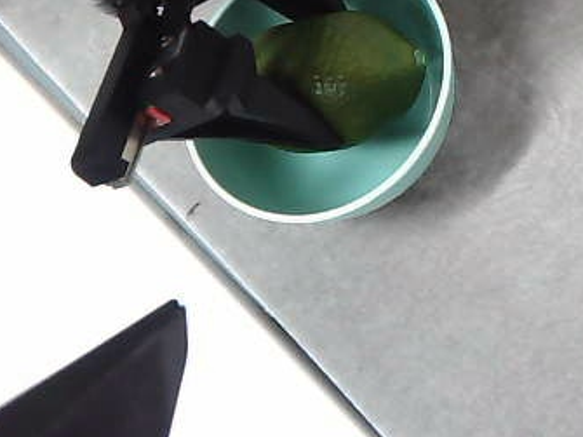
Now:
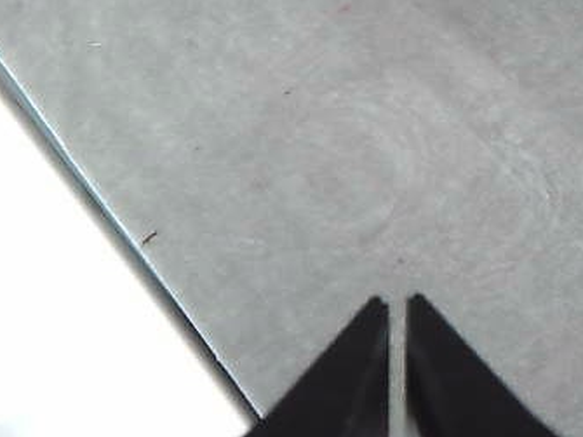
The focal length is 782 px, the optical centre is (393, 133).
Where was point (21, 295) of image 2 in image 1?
[84, 276]
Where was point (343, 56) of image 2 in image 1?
hidden
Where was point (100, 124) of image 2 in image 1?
hidden
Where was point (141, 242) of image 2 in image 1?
[186, 213]
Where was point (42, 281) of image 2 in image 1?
[101, 261]
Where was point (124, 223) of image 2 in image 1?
[169, 199]
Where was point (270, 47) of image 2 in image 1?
hidden
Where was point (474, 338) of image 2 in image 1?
[500, 257]
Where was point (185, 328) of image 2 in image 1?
[233, 286]
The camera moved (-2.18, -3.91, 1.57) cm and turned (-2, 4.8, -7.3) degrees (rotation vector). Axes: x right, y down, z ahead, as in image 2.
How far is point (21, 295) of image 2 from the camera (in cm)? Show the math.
Match in image 1: (84, 276)
Lens distortion: small
Without the rotation = (84, 276) rotated by (2, -4.8, 7.3) degrees = (-7, 207)
Shift in y = 207 − 295 = -88 px
Pixels from centre = 207 − 133 = 74 px
Depth = (focal length × move down − pixels from centre × move ahead) / shift = (782 × (-3.91) − 74 × 1.57) / (-88) = (-3057.62 − 116.18) / (-88) = -3173.8 / (-88) = 36.1 cm
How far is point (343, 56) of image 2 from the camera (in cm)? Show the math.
Match in image 1: hidden, so can't triangulate
Estimated depth ≈ 36.6 cm
